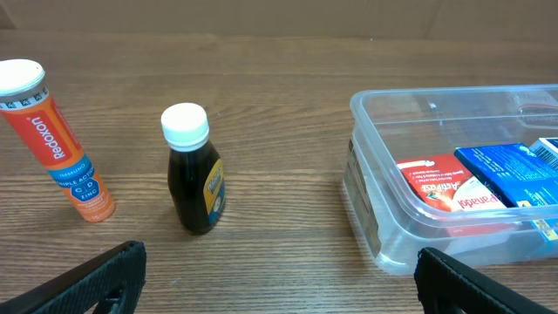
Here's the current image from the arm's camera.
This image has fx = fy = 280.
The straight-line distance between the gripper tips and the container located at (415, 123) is 235 millimeters.
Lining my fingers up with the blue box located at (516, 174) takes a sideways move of 227 millimeters to the right.
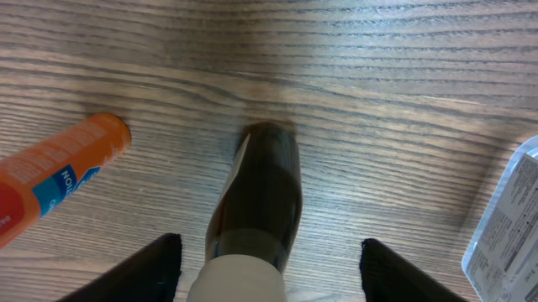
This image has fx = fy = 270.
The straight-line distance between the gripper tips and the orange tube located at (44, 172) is 96 millimeters.
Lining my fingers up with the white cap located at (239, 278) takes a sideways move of 7 millimeters to the left.
